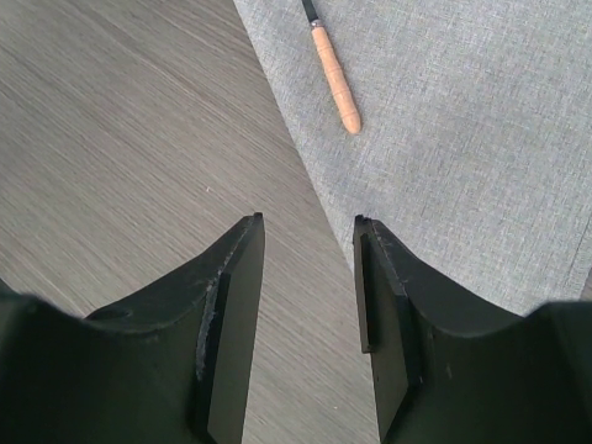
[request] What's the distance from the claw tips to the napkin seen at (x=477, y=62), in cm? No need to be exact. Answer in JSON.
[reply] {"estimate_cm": 20}
